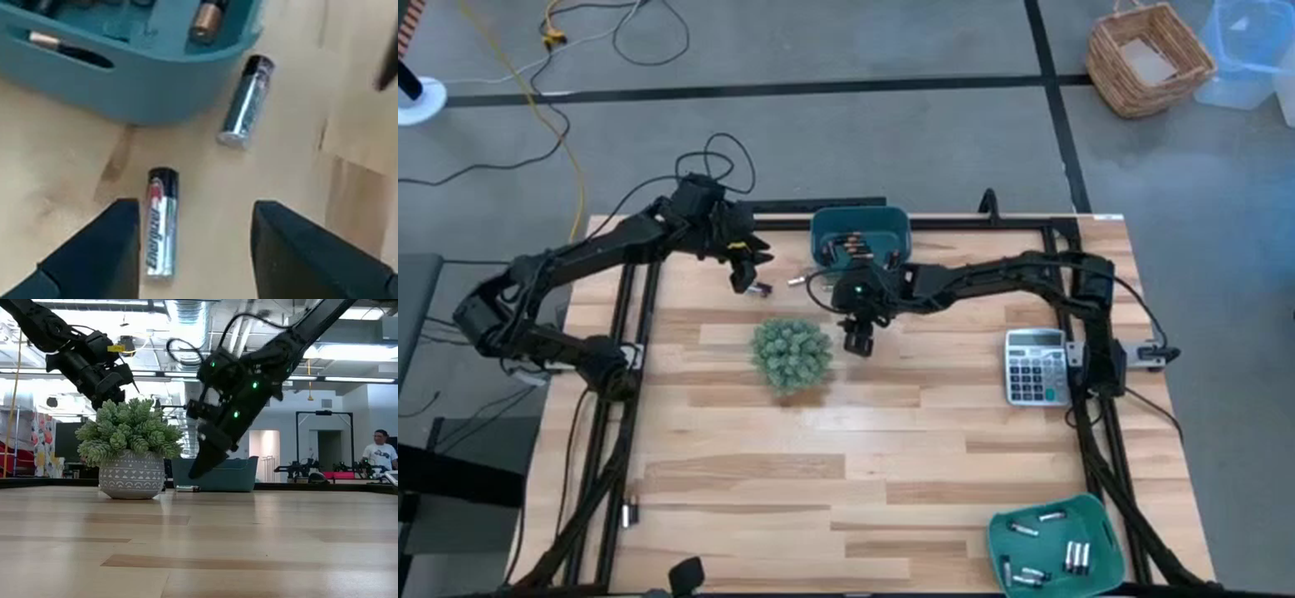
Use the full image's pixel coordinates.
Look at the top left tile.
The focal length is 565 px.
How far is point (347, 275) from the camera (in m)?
0.072
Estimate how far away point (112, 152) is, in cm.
26.6
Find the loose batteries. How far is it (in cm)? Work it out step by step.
Location: (160, 225)
Edges: (159, 279), (163, 167)
Size in the image = sqrt((163 - 159)^2 + (279 - 167)^2) = 112 px
Actual size: about 4.9 cm
Distance from the camera = focal length * actual size / size in the image = 565 * 4.9 / 112 = 24.7 cm
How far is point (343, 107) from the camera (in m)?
0.290
